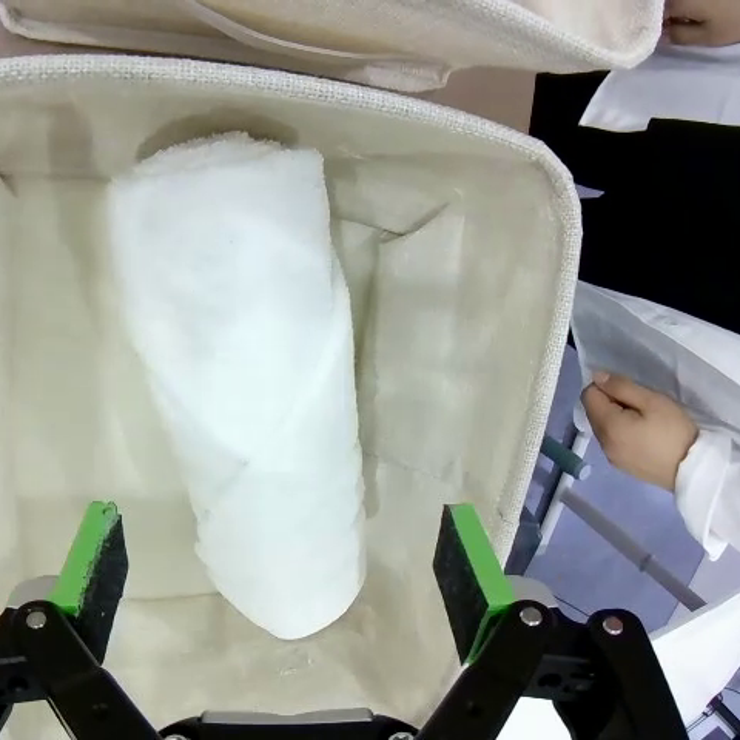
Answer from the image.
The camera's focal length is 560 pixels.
Tell me the distance from the viewpoint to the white towel at pixel 252,387.
198 millimetres.
What's the minimum gripper opening that fits around the white towel at pixel 252,387?
77 millimetres.
